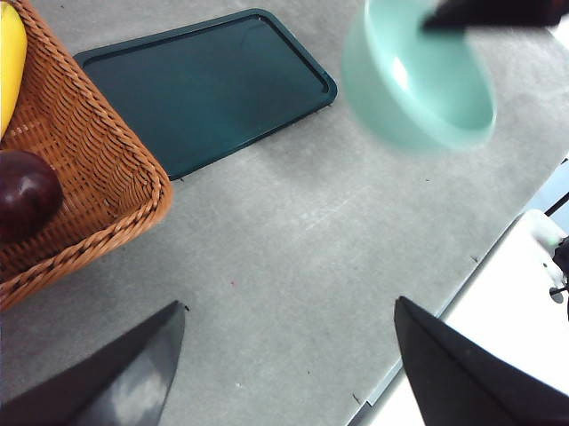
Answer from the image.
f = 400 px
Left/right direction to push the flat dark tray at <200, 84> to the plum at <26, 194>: left.
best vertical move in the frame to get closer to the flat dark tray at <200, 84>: up
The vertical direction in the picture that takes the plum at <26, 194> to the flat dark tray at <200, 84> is up.
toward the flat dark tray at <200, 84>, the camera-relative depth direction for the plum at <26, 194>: farther
